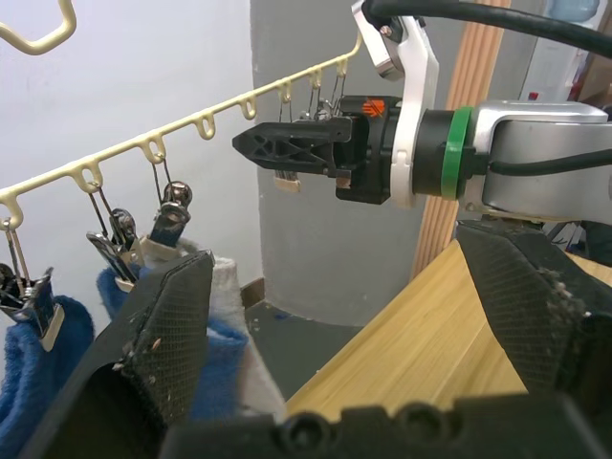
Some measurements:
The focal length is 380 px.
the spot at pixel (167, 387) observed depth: 2.8 inches
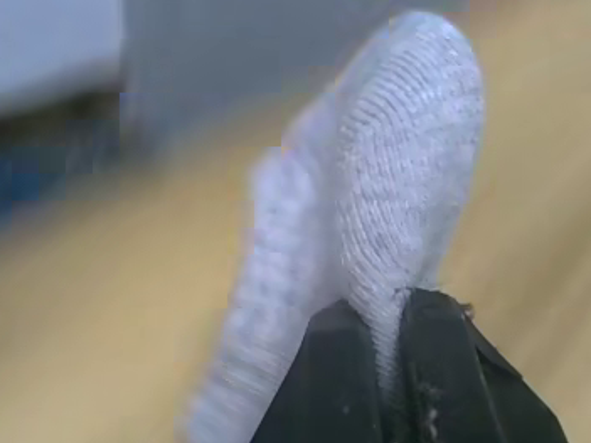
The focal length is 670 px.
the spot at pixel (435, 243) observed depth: 3.8 inches
